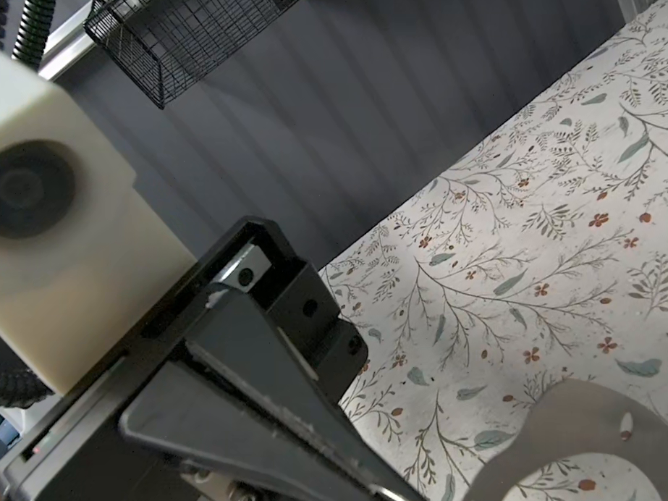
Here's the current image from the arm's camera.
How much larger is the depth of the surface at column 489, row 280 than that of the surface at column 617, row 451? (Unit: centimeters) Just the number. 18.2
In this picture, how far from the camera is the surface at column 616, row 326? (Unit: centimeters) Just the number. 30.1
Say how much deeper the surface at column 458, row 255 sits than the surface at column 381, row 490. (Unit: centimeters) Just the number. 38.3
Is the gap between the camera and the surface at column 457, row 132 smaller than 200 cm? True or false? true
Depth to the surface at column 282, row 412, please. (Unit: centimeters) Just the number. 12.2
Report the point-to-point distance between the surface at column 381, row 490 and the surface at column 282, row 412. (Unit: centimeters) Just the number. 3.0
